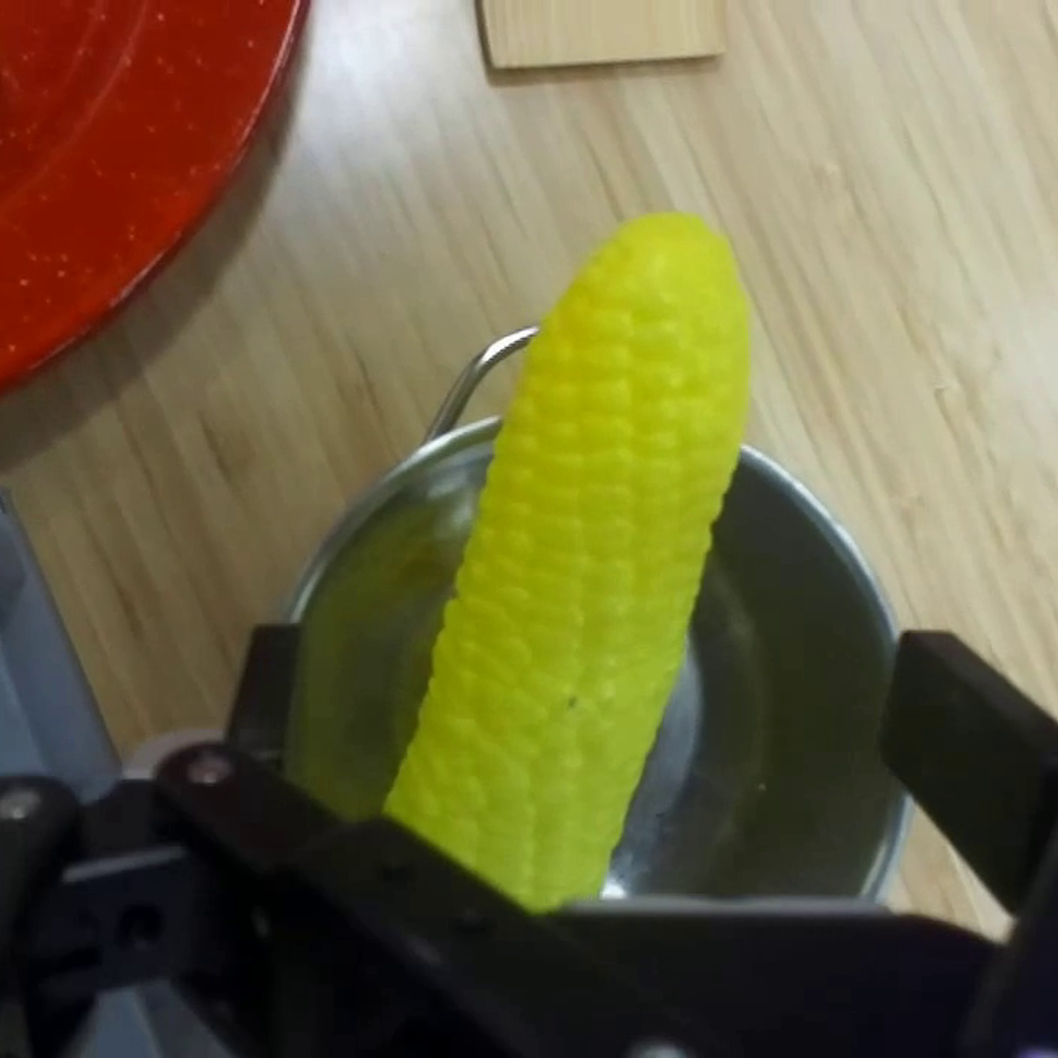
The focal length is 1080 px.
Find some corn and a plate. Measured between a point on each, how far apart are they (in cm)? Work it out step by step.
Corn: pixel (557, 651), depth ~ 16.6 cm
Plate: pixel (15, 178), depth ~ 22.9 cm
Gap in the image plane ~ 14.2 cm
Depth gap = 22.9 - 16.6 = 6.3 cm
Straight-line distance = sqrt(gap in the image plane**2 + depth gap**2) = sqrt(14.2**2 + 6.3**2) = 15.5 cm
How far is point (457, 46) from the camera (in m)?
0.245
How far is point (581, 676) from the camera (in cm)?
16.7
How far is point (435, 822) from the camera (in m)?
0.185
